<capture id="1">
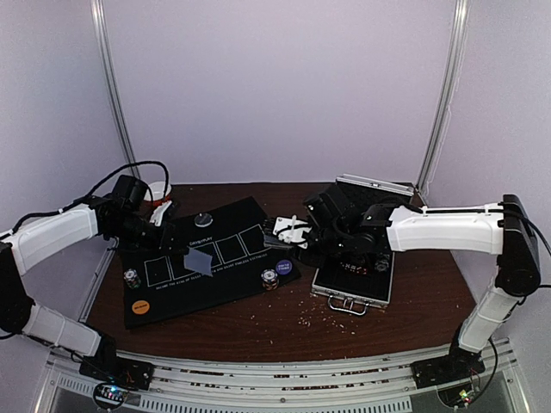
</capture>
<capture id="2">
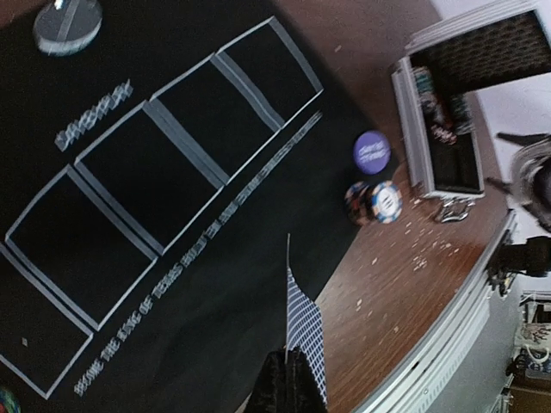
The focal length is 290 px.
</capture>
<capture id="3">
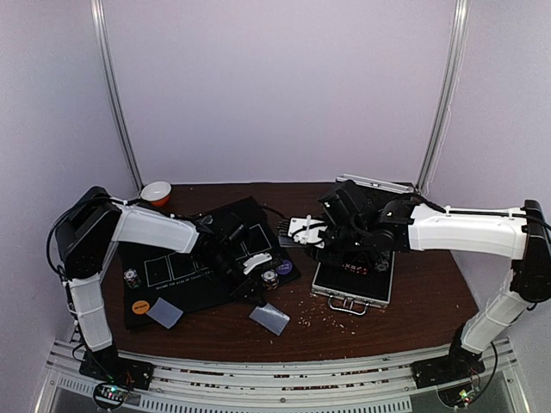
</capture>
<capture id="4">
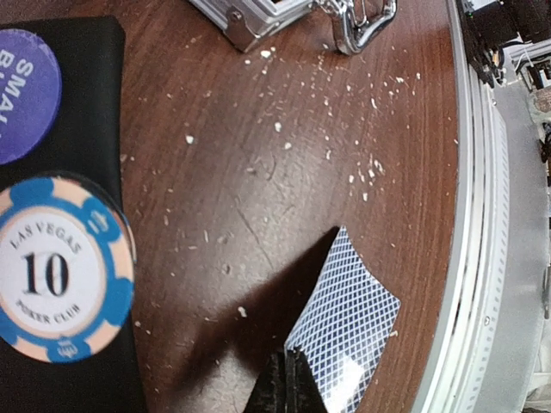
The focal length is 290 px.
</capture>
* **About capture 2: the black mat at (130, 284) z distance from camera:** 183 mm
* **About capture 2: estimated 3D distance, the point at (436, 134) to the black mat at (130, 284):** 447 mm
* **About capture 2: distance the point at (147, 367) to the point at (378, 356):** 260 mm
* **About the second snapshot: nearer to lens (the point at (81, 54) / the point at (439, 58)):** The point at (81, 54)
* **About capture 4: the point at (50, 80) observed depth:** 67 mm
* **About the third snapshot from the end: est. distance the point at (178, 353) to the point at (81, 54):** 248 mm
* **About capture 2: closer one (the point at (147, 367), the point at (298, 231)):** The point at (147, 367)
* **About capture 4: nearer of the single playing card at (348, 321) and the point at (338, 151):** The single playing card at (348, 321)
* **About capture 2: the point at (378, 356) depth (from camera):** 311 mm
